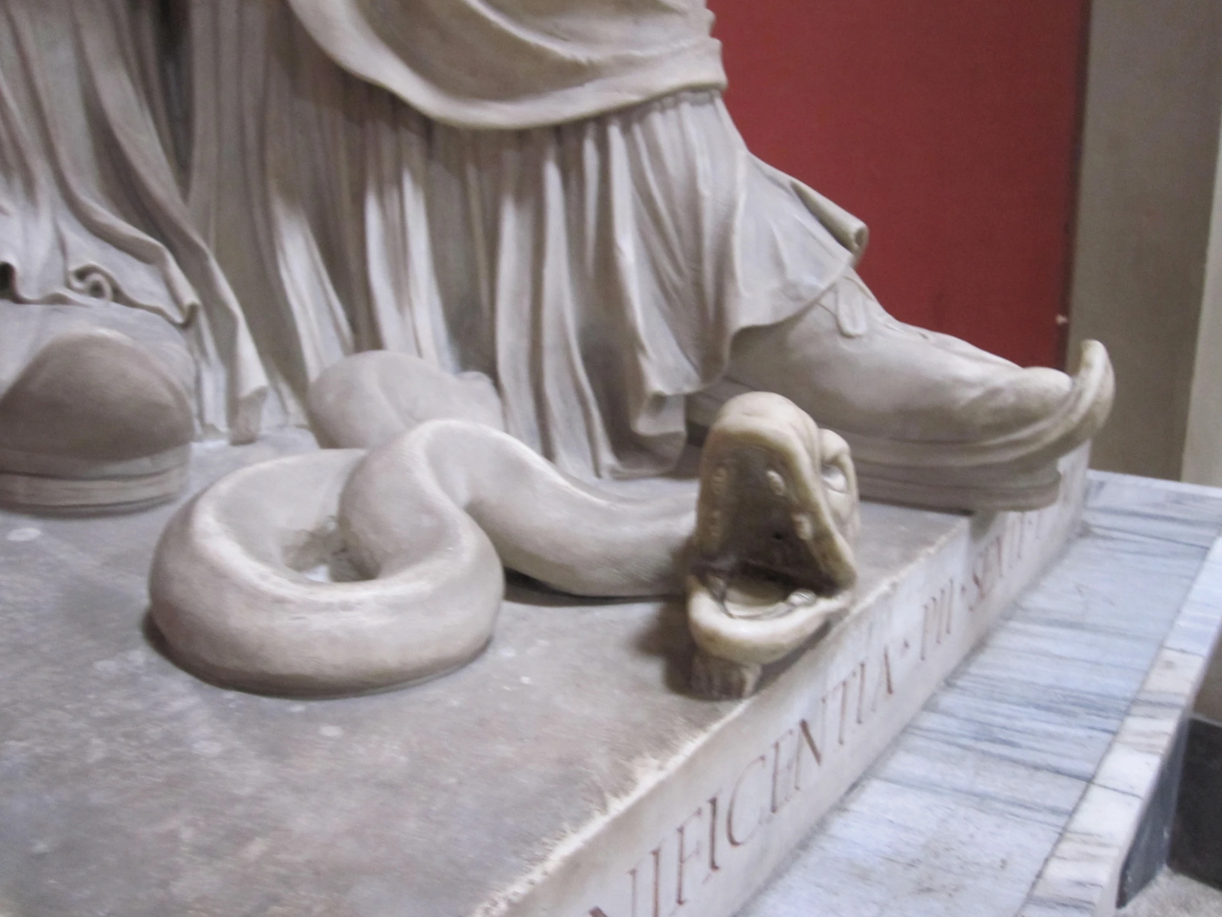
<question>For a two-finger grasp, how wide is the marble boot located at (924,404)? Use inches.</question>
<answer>Approximately 6.3 inches.</answer>
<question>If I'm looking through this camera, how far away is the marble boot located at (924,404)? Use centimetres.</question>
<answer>Depth: 162.9 centimetres.</answer>
